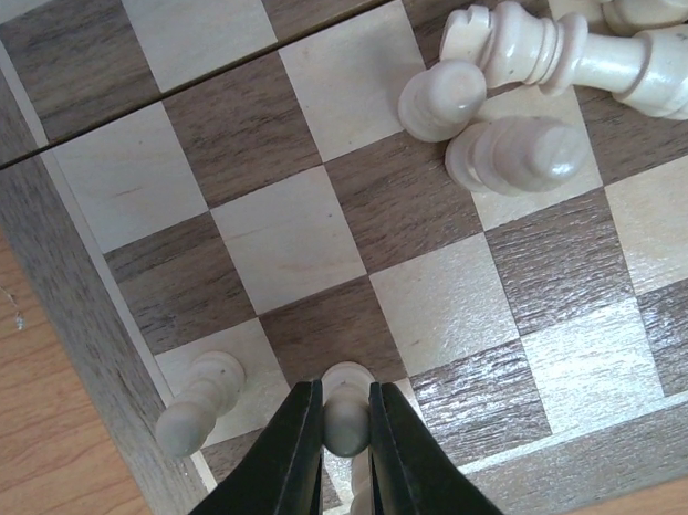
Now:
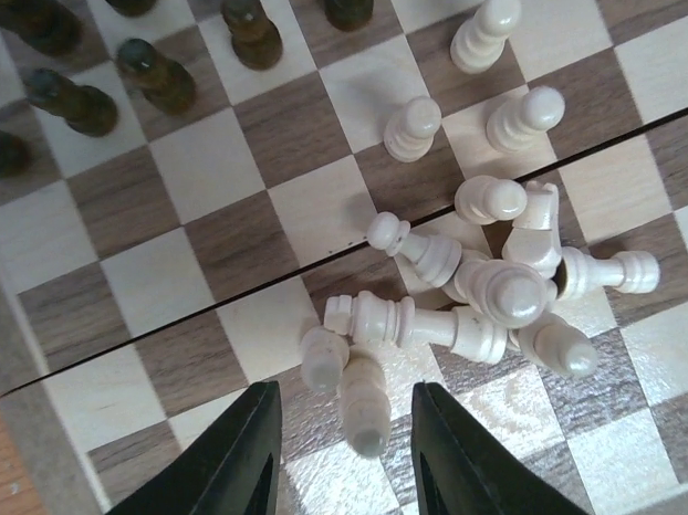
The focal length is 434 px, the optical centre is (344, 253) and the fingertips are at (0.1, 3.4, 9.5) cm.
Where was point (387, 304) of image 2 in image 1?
[543, 22]
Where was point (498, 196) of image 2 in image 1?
out of view
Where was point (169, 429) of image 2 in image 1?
[212, 225]
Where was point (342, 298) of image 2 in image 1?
[475, 11]
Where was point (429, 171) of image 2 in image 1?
out of view
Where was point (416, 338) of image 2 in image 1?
[578, 77]
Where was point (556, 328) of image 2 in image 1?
out of view
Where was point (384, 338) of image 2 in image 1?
[528, 81]
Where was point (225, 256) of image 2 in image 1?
out of view
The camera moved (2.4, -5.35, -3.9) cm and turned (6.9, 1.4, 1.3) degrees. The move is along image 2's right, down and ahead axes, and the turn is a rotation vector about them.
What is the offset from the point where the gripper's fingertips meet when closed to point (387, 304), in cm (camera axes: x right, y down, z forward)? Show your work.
Same point in image 1: (543, 22)
Lens distortion: small
With the camera's turn undone = (543, 22) rotated by (-6.9, -1.4, -1.3) degrees = (516, 83)
Disparity in y = 83 - 304 = -221 px
Pixels from centre = 83 - 253 = -170 px
Depth = (focal length · move down - pixels from centre · move ahead) / disparity = (434 · (-5.35) - (-170) · (-3.9)) / (-221) = (-2321.9 - 663) / (-221) = -2984.9 / (-221) = 13.5 cm
Right of the camera = (x - centre x) · depth / focal length = (387 - 344) · 13.5 / 434 = 1.3 cm
Down from the camera = (y - centre y) · depth / focal length = (304 - 253) · 13.5 / 434 = 1.6 cm
Offset = (right, down, depth) - fingertips = (1.3, 1.6, 13.5) - (0.1, 3.4, 9.5) = (1.2, -1.8, 4.0) cm
If I closed now, would that point be between the fingertips? no
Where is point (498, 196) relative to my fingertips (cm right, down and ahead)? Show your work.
Same point in image 1: out of view, so can't triangulate
Estimated depth ≈ 11.6 cm
Right of the camera = (x - centre x) · depth / focal length = (498 - 344) · 11.6 / 434 = 4.1 cm
Down from the camera = (y - centre y) · depth / focal length = (196 - 253) · 11.6 / 434 = -1.5 cm
Offset = (right, down, depth) - fingertips = (4.1, -1.5, 11.6) - (0.1, 3.4, 9.5) = (4.0, -4.9, 2.1) cm
If I closed now, would that point be between the fingertips? no
